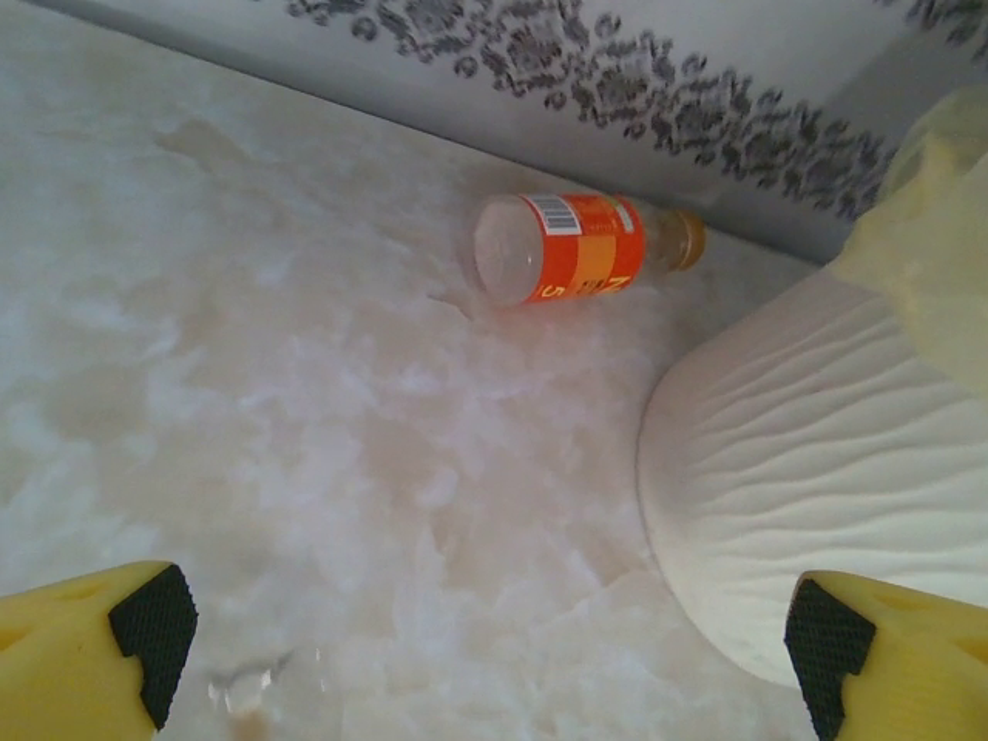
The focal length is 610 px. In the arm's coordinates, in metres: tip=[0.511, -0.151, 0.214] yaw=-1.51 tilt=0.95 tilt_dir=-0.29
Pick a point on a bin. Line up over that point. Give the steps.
Bin: pixel (803, 465)
Where the gripper would land: (283, 622)
Gap right in the image ≈ 0.175 m
Gap up in the image ≈ 0.060 m
Image right, in the arm's axes = (cos(yaw), sin(yaw)) = (cos(-1.51), sin(-1.51)) = (0.061, -0.998)
Image up, in the arm's axes = (-sin(yaw), cos(yaw)) = (0.998, 0.061)
Move = gap right × image right + gap up × image up = 0.175 × (0.061, -0.998) + 0.060 × (0.998, 0.061) = (0.071, -0.171) m
New position = tip + move = (0.511, -0.151) + (0.071, -0.171) = (0.582, -0.322) m
Length of the move = √(0.071² + (-0.171)²) = 0.185 m
Lined up to begin with (within 0.02 m)? 0.185 ≥ 0.02, so no
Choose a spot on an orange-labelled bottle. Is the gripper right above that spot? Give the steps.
Orange-labelled bottle: pixel (579, 250)
Where the gripper would land: (283, 622)
Gap right in the image ≈ 0.113 m
Gap up in the image ≈ 0.180 m
Image right, in the arm's axes = (cos(yaw), sin(yaw)) = (cos(-1.51), sin(-1.51)) = (0.061, -0.998)
Image up, in the arm's axes = (-sin(yaw), cos(yaw)) = (0.998, 0.061)
Move = gap right × image right + gap up × image up = 0.113 × (0.061, -0.998) + 0.180 × (0.998, 0.061) = (0.187, -0.102) m
New position = tip + move = (0.511, -0.151) + (0.187, -0.102) = (0.698, -0.253) m
Length of the move = √(0.187² + (-0.102)²) = 0.213 m
Lined up (within 0.02 m)? 0.213 ≥ 0.02, so no
